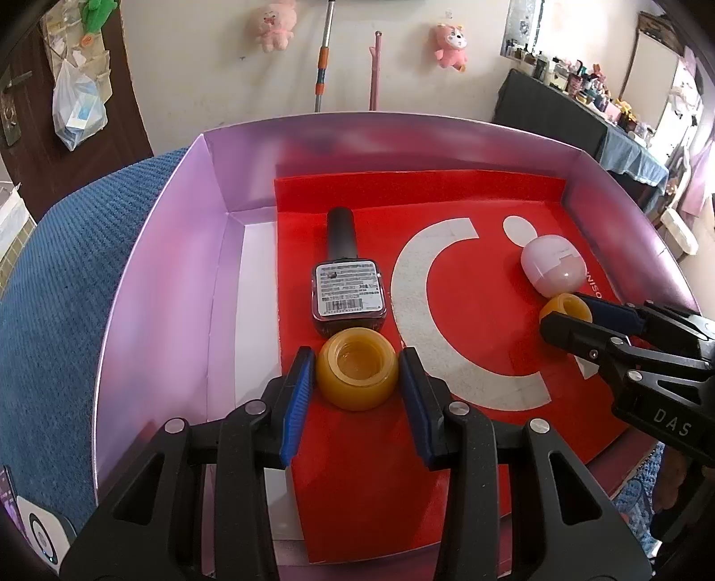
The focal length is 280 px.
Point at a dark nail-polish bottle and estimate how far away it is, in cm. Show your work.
Location: (348, 291)
Edge pixels: (312, 275), (377, 266)
Span in the image = sqrt((377 - 312)**2 + (275 - 266)**2) = 66 px
Physical span ~ 3.2 cm
Depth = focal length * physical span / span in the image = 280 * 3.2 / 66 = 13.6 cm
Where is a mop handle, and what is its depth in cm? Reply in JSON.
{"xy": [321, 77], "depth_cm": 82.3}
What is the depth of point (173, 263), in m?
0.103
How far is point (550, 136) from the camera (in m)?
0.863
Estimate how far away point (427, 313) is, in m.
0.144
